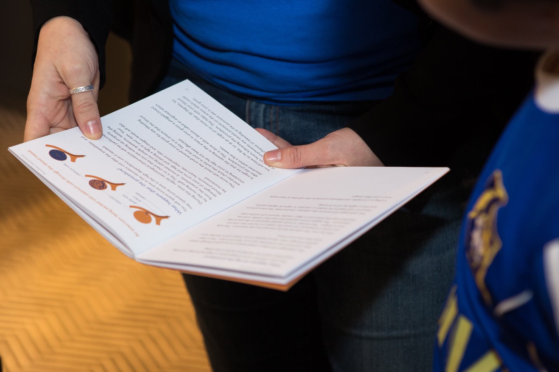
Which would the camera see as farther away: the right page of booklet at 291,223 or the left page of booklet at 154,167?
the left page of booklet
Work out how far the open booklet at 213,191 is from the camera's viewpoint. A rough figure will do. Don't use digits.
five hundred fourteen millimetres
Is it the case that the point at 532,308 lies farther from the camera than the point at 389,309? Yes or no?
no
What distance separates the point at 426,223 from the camera? A rough figure will do. Don't use digits.
five hundred ninety-nine millimetres
Does the gap between the lens and the point at 136,244 exceed 800 millimetres? Yes or no?
no
Calculate the distance from the open booklet at 213,191 to the left page of booklet at 154,167. A rough figure will do. Don't use digits.
fifty-nine millimetres
